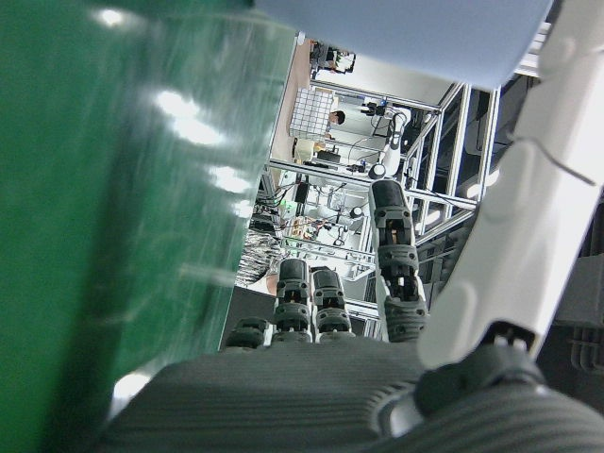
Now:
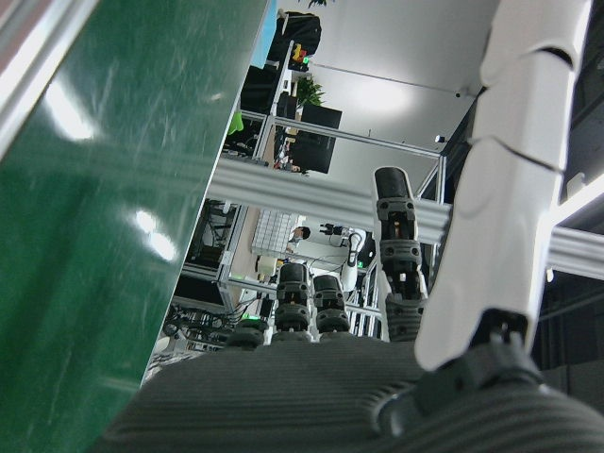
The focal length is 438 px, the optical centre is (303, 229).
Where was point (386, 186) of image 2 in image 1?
moved
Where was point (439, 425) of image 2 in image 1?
on the gripper
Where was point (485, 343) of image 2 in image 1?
on the gripper
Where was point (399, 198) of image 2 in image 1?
moved
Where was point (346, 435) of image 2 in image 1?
on the gripper
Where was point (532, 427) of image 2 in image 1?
on the gripper
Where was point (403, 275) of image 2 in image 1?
moved
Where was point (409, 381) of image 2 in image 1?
on the gripper
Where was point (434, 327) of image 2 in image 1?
on the gripper
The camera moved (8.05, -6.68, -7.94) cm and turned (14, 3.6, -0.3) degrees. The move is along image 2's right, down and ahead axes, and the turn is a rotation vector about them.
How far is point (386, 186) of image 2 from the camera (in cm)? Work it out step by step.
Match in image 1: it moved, so can't triangulate
Estimated depth ~ 20.6 cm
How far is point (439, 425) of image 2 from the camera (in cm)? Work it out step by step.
Match in image 1: it moves with the camera, so can't triangulate
Estimated depth ~ 6.1 cm
